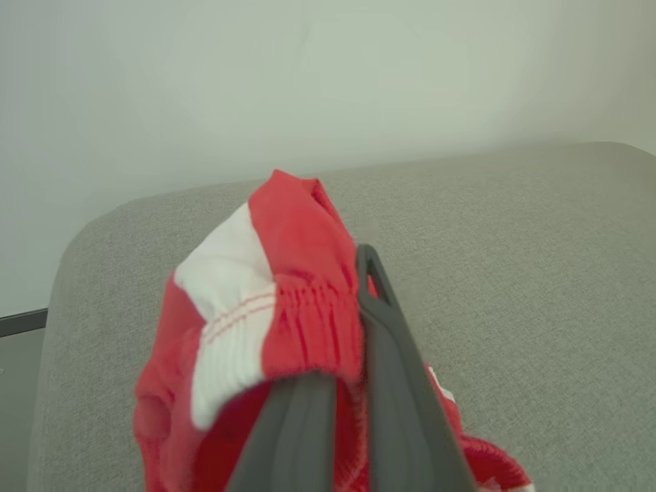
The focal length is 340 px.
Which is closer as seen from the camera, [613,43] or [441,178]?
[441,178]

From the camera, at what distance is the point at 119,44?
1.131ft

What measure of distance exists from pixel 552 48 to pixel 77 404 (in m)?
0.697

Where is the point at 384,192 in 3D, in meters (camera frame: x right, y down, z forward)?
(0.063, -0.060, 0.375)

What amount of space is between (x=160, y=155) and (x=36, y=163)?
0.473ft

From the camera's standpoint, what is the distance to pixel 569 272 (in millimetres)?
328

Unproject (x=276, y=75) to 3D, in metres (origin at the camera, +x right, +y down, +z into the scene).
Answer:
(-0.063, -0.212, 0.417)

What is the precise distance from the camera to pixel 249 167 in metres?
0.510

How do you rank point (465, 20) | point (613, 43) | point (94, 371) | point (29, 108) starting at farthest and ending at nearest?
1. point (613, 43)
2. point (465, 20)
3. point (29, 108)
4. point (94, 371)

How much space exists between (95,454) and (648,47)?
90.2 centimetres

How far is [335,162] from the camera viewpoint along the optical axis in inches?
21.46

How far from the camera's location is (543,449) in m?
0.215

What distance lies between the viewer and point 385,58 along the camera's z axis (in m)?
0.440

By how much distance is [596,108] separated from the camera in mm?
629

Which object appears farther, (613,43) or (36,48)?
(613,43)

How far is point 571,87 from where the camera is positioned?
0.571 m

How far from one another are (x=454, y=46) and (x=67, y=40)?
456 mm

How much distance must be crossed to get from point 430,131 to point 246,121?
0.298m

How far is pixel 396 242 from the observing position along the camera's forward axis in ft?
1.071

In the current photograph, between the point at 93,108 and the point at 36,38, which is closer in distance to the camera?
the point at 36,38

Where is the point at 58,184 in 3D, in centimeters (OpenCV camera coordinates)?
(-35.4, -8.0, 44.1)

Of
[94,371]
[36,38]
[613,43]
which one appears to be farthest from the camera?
[613,43]

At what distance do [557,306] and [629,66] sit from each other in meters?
0.580
